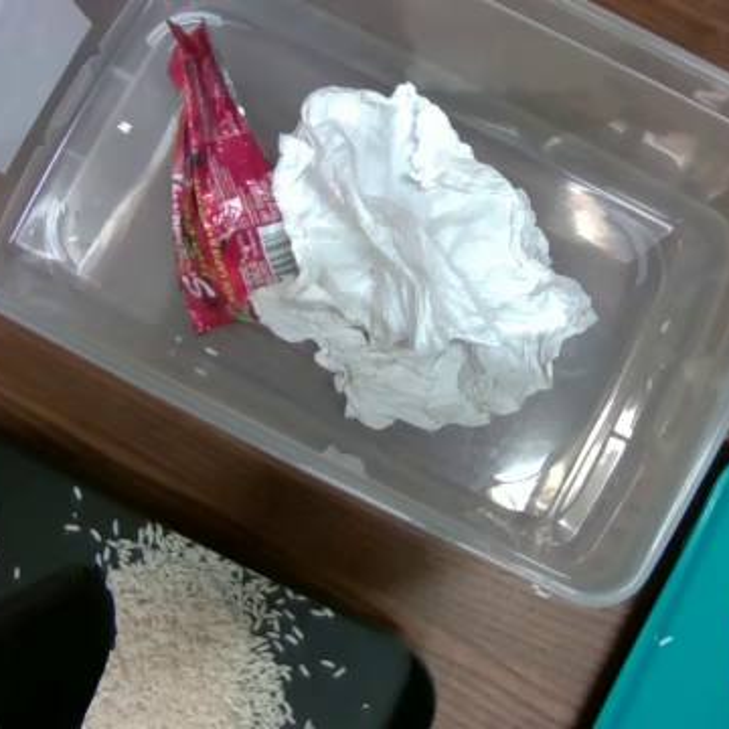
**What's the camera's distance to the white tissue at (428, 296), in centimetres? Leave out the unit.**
28.8

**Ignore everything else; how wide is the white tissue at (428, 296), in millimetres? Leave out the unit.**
115

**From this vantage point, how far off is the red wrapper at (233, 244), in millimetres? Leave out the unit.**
296

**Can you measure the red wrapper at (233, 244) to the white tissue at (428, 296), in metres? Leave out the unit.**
0.091

